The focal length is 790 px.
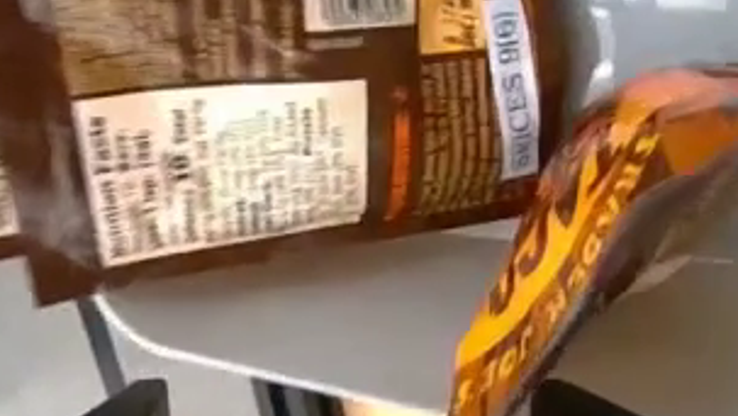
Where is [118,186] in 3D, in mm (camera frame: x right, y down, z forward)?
(-53, -5, 163)

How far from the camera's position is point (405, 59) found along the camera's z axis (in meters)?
0.17

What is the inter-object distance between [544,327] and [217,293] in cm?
9.9

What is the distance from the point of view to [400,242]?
0.21 metres

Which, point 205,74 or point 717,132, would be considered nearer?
point 717,132

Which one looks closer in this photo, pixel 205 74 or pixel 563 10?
pixel 205 74

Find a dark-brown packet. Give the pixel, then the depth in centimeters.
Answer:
(215, 69), 16.0 centimeters

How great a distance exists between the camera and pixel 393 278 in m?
0.19

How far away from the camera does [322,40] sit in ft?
0.53

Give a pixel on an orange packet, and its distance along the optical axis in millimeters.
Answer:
(578,263), 107 millimeters

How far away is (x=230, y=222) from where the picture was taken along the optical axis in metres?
0.17

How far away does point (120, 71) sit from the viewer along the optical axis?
155 mm

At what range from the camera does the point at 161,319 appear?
6.77 inches

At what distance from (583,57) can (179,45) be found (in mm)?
91

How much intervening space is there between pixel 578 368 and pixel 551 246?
0.05 metres

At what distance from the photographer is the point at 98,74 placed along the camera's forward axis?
0.505 feet

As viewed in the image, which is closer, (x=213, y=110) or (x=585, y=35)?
(x=213, y=110)

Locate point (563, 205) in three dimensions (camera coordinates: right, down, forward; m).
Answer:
(0.029, 0.000, 0.122)

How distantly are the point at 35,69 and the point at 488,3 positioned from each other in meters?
0.09
